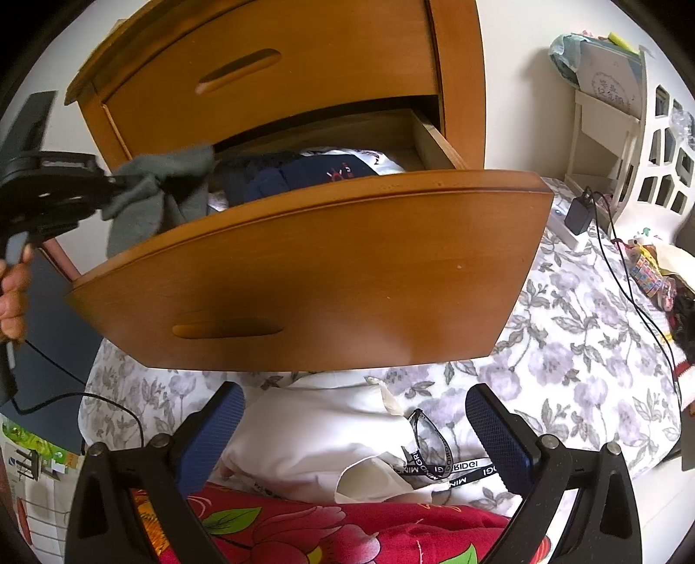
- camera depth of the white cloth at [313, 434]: 8.0 inches
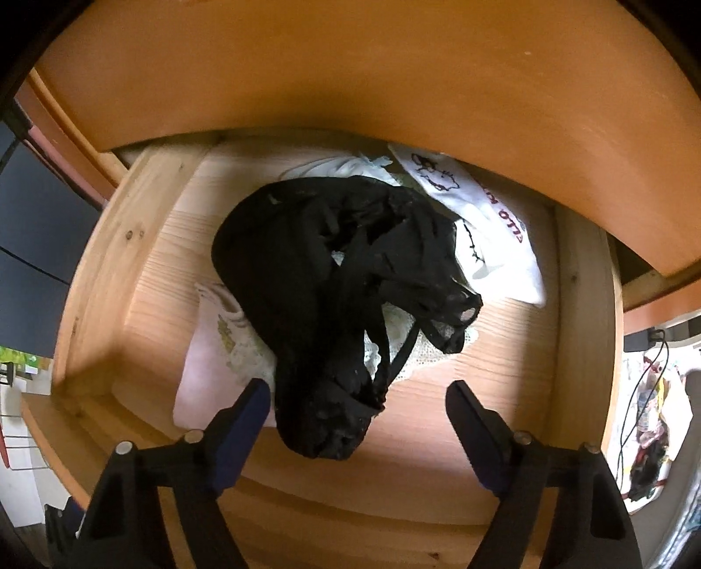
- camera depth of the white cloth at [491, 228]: 6.0 inches
